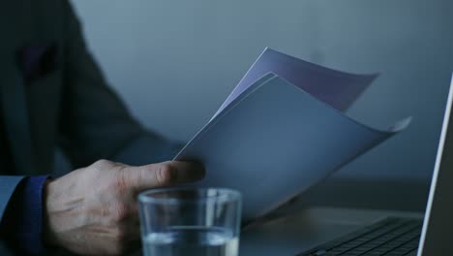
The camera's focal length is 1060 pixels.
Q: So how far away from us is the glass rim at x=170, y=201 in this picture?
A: 904 millimeters.
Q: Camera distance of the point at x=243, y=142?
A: 1052 millimeters.
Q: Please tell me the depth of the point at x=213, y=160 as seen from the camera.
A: 1066 millimeters.
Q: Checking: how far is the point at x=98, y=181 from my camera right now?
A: 1108 millimeters.
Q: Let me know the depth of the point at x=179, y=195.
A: 929 millimeters.
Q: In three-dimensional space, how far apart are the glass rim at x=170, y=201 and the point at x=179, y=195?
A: 26 millimeters.
